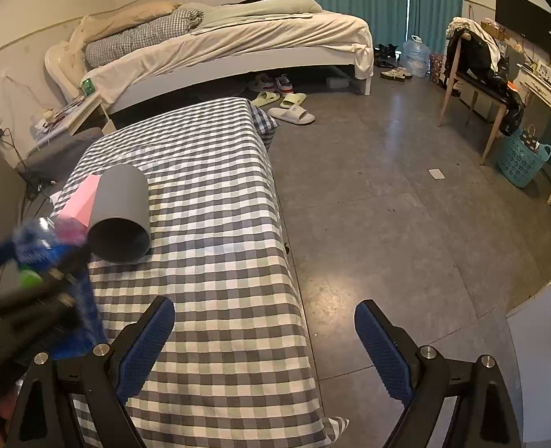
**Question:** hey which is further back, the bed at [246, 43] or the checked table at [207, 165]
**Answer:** bed

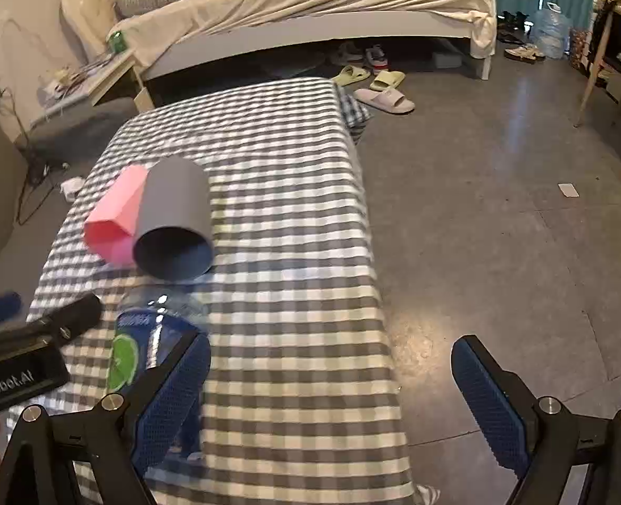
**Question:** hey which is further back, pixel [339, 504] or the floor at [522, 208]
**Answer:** floor at [522, 208]

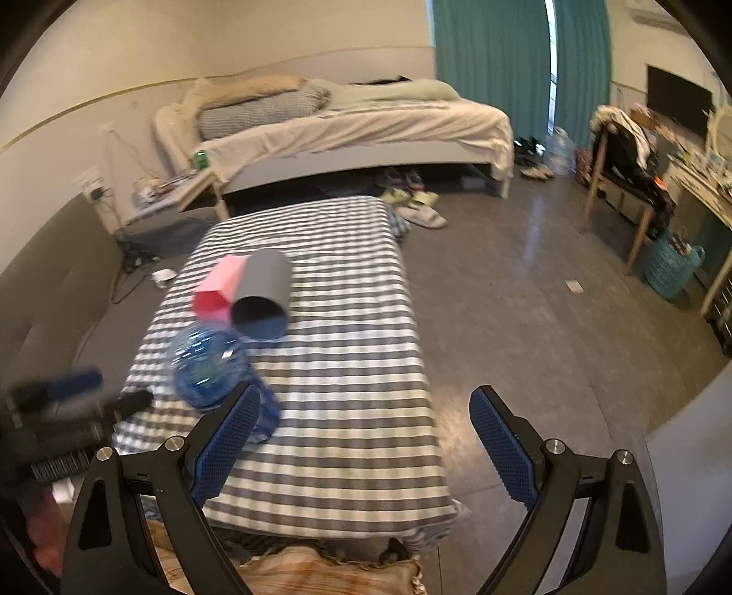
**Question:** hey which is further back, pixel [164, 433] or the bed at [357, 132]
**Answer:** bed at [357, 132]

